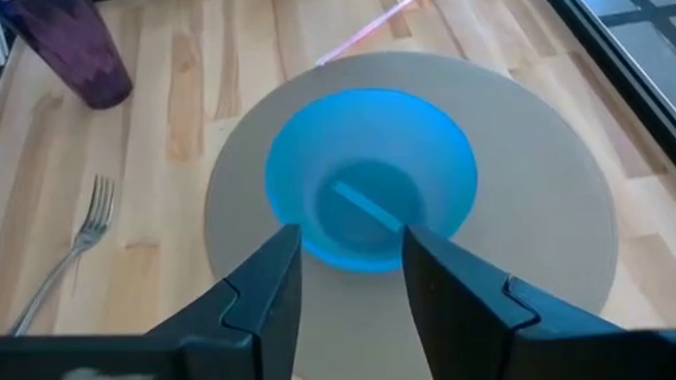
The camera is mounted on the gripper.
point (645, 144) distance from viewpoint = 419 millimetres
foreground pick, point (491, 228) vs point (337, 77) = point (491, 228)
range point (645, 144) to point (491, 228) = 183 millimetres
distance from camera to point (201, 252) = 388 millimetres
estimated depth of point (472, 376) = 73 millimetres
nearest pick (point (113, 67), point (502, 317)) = point (502, 317)
